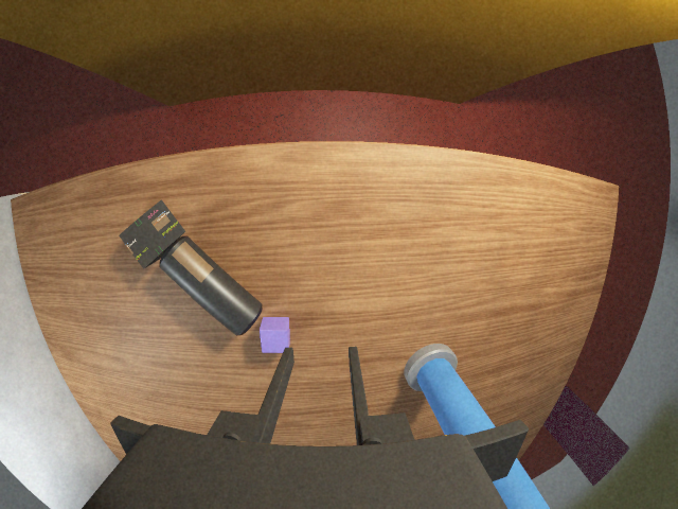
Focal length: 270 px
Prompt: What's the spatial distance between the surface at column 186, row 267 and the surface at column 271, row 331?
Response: 12.8 cm

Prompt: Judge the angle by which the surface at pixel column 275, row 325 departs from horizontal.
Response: 89 deg

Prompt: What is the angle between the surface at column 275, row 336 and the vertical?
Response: 89 deg

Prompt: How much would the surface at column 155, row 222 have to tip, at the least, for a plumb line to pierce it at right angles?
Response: 36 deg

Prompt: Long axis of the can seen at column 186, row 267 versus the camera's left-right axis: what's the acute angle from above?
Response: 46 deg

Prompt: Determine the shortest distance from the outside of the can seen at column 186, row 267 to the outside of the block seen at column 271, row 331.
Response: 1.3 cm

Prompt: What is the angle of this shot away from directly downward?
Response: 17 deg

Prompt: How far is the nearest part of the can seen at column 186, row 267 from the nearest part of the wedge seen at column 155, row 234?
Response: 0.6 cm

